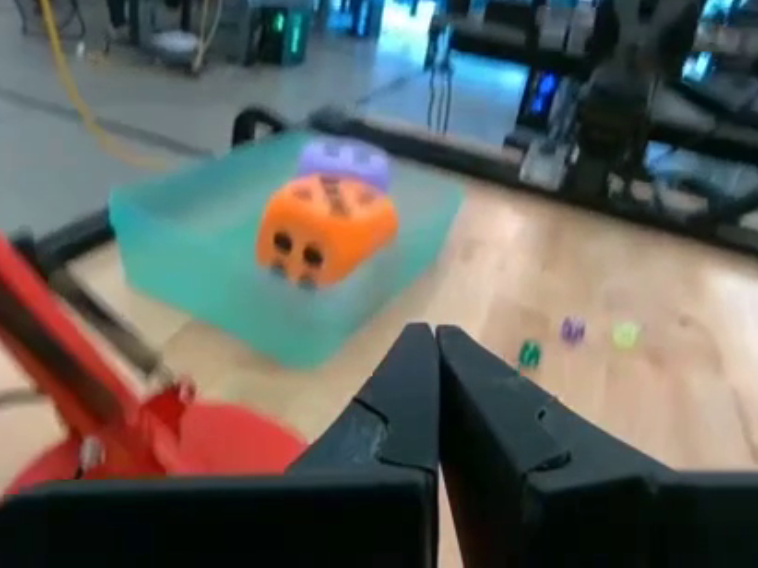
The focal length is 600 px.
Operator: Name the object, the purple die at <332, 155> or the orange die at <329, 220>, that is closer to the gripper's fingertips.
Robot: the orange die
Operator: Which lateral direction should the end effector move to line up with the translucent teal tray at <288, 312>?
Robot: left
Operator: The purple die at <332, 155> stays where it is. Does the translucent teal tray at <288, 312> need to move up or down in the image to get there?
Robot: up
